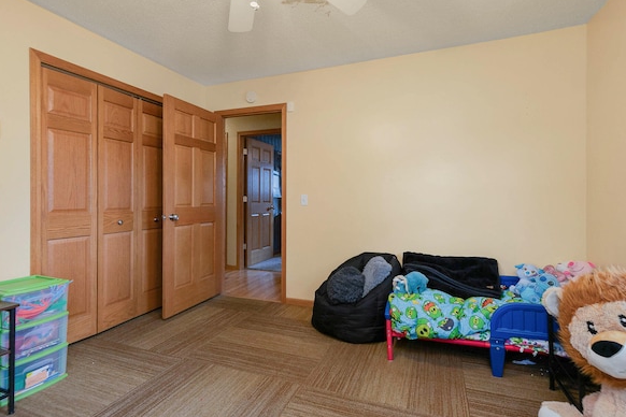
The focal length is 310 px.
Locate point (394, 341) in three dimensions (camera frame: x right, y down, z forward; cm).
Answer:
(61, 100, 234)

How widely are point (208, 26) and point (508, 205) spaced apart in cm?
279

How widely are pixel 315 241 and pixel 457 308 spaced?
1.48 m

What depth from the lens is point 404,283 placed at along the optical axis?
89.3 inches

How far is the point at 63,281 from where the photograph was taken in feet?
6.47

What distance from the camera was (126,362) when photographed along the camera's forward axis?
82.3 inches

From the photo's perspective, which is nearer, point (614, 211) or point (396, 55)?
point (614, 211)

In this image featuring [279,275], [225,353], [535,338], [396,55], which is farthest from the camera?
[279,275]

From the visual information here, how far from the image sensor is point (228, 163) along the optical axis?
15.7 feet

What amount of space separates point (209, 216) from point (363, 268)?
1710 millimetres

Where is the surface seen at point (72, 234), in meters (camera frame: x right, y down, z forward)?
(-1.77, 0.19, 2.29)

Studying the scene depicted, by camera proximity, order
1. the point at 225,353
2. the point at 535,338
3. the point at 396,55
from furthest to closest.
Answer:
the point at 396,55 → the point at 225,353 → the point at 535,338

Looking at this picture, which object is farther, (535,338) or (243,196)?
(243,196)

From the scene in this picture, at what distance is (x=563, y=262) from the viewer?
2.41 meters

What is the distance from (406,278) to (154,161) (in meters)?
2.50

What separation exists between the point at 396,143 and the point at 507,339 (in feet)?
5.70

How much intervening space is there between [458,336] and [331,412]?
0.96 metres

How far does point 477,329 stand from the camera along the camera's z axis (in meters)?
1.96

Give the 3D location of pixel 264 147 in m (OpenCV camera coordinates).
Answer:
(-0.85, -1.06, 5.32)

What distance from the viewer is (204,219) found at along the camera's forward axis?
3235 mm

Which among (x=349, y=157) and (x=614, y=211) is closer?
(x=614, y=211)

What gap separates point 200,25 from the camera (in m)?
2.30

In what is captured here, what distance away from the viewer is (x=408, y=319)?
2071 mm
